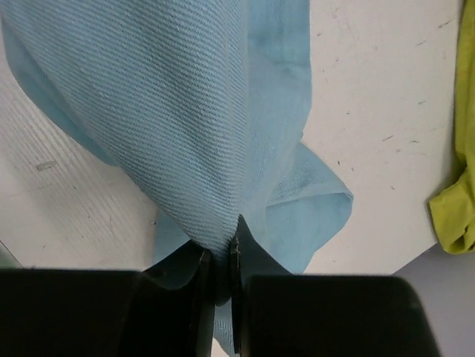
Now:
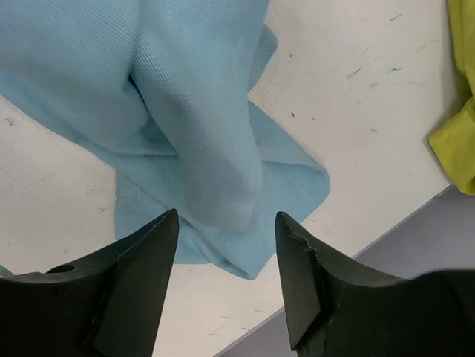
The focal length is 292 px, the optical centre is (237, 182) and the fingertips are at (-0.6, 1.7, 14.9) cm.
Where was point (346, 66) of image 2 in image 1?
[384, 131]
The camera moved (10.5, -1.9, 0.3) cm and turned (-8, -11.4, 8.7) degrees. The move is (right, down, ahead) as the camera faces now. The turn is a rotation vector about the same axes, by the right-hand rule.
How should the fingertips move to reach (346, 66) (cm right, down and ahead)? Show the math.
Match in image 1: (384, 131)
Lens distortion: small
With the camera's turn undone = (384, 131) rotated by (8, 11.4, -8.7) degrees = (460, 47)
Disparity in x = 460 - 346 = 114 px
Pixels from centre = 460 - 237 = 223 px
Depth = (focal length · move right - pixels from centre · move ahead) / disparity = (292 · 10.5 - 223 · 0.3) / 114 = (3066 - 66.9) / 114 = 2999.1 / 114 = 26.3 cm
Right of the camera ≈ 10.0 cm
Down from the camera ≈ -10.6 cm
From the fingertips = (right, down, depth) - fingertips = (10.0, -10.6, 26.3) - (-0.6, 1.7, 14.9) = (10.6, -12.3, 11.4) cm
Between the fingers? no
